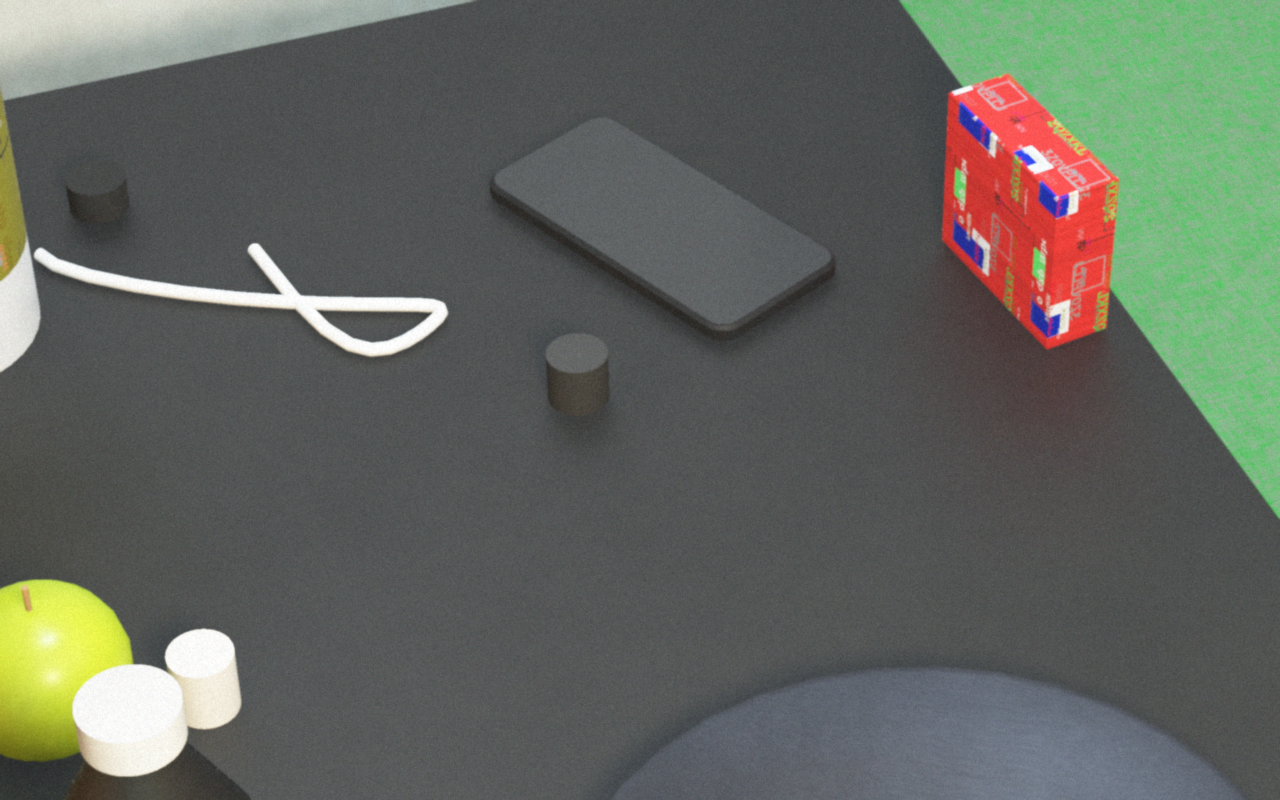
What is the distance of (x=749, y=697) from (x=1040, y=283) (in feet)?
0.751

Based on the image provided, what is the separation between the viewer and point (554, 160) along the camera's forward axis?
1.419 meters

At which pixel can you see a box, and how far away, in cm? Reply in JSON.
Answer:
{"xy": [1029, 210], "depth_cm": 130.6}

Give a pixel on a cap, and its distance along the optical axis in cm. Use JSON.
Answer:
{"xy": [205, 677], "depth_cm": 116.8}

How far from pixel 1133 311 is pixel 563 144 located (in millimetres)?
1381

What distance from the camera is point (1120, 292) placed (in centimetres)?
275.8

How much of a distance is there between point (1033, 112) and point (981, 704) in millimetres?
276

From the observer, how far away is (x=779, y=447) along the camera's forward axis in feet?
4.234

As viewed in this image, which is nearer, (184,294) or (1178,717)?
(1178,717)

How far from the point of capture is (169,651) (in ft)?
3.863

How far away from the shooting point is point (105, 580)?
4.078ft

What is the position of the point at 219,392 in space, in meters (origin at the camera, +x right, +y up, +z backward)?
(-0.165, 0.003, -1.323)

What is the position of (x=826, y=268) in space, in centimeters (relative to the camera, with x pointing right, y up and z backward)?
(7.5, 5.3, -136.1)

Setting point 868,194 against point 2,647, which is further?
point 868,194

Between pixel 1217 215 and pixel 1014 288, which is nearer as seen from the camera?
pixel 1014 288

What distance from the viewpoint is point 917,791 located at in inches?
45.07

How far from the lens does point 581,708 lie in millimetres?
1188

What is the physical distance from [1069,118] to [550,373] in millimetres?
1708

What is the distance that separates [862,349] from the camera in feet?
4.376
